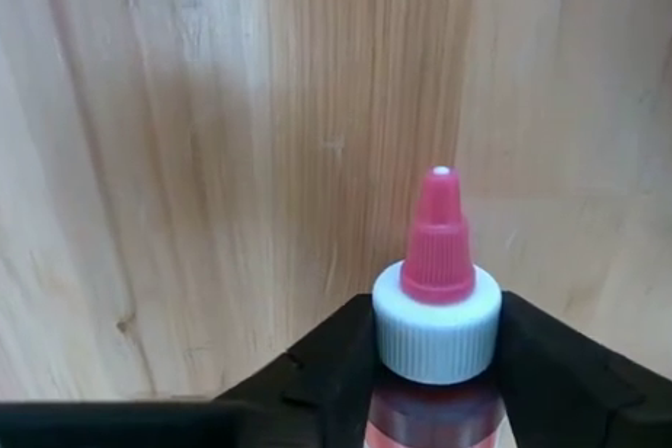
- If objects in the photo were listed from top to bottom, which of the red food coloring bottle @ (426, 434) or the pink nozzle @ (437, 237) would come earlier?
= the pink nozzle
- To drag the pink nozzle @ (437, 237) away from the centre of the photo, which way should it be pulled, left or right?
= right
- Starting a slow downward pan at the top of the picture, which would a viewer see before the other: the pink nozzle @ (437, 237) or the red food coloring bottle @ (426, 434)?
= the pink nozzle
